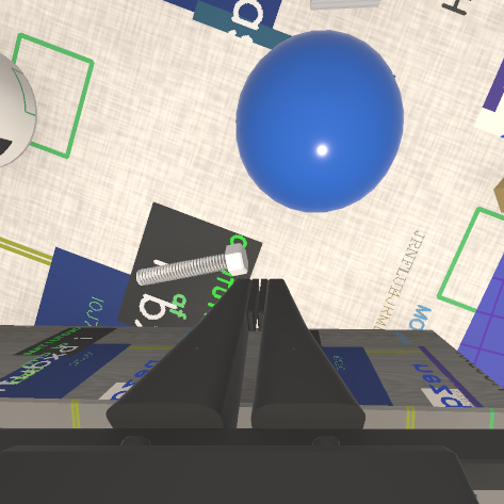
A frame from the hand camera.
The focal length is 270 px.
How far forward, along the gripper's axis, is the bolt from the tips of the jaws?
0.020m
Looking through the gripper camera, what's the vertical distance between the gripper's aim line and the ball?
up by 0.058m
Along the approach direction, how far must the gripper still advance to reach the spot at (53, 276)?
0.028m
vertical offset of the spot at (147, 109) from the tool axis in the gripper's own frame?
up by 0.056m
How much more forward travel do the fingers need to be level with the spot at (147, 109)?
0.059m
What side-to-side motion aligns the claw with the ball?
right by 0.018m
